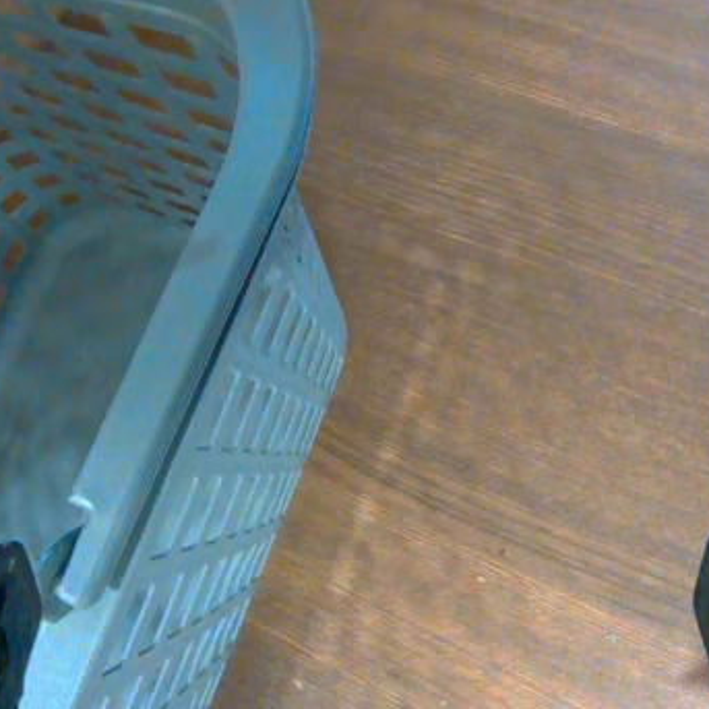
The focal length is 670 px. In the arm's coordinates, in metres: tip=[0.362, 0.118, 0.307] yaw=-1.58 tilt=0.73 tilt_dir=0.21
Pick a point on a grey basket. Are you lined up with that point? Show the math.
Grey basket: at (27, 329)
Going straight down, the gripper lands at: (472, 526)
Offset right in the picture ≈ -0.285 m
Offset up in the picture ≈ 0.121 m
Picture right, in the arm's axes = (cos(yaw), sin(yaw)) = (cos(-1.58), sin(-1.58)) = (-0.009, -1.000)
Picture up, in the arm's axes = (-sin(yaw), cos(yaw)) = (1.000, -0.009)
Move = offset right · picture right + offset up · picture up = -0.285 · (-0.009, -1.000) + 0.121 · (1.000, -0.009) = (0.124, 0.284) m
Target = tip + move = (0.362, 0.118) + (0.124, 0.284) = (0.486, 0.402) m
Length of the move = √(0.124² + 0.284²) = 0.310 m
Lined up (within 0.02 m)? 0.310 ≥ 0.02, so no
